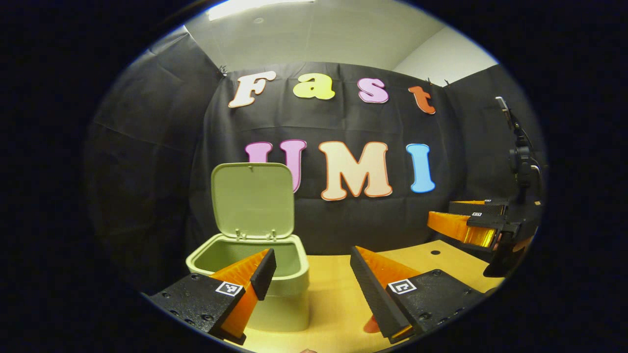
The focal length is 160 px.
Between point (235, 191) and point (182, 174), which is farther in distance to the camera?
point (182, 174)

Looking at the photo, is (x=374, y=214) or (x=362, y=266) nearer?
(x=362, y=266)

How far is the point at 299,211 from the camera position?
0.702 meters

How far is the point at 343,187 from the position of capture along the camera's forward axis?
69.3 cm

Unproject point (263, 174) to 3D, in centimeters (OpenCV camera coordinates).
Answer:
(-10.8, -1.3, 32.5)

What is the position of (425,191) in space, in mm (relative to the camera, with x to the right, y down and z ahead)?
(577, 73, 663)

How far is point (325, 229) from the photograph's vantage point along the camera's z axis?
0.698 meters

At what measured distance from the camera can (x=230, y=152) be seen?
727 millimetres

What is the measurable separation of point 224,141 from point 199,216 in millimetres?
505

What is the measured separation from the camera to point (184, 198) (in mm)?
600

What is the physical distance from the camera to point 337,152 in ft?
2.277

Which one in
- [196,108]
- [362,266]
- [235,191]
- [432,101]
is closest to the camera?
[362,266]

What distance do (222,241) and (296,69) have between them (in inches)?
40.63

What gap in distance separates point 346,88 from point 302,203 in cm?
73.5

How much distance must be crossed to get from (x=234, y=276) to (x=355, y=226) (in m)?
0.679

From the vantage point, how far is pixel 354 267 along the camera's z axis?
0.397 ft

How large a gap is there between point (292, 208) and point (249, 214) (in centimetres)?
10.2

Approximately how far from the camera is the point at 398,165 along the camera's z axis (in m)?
0.680

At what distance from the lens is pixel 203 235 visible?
2.315 ft

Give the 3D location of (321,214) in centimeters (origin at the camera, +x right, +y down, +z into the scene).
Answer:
(3.4, 18.0, 69.6)

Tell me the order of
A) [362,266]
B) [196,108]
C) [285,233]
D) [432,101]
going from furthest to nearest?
[432,101]
[196,108]
[285,233]
[362,266]

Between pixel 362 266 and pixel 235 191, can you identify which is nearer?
pixel 362 266

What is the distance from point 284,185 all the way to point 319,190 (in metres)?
0.375
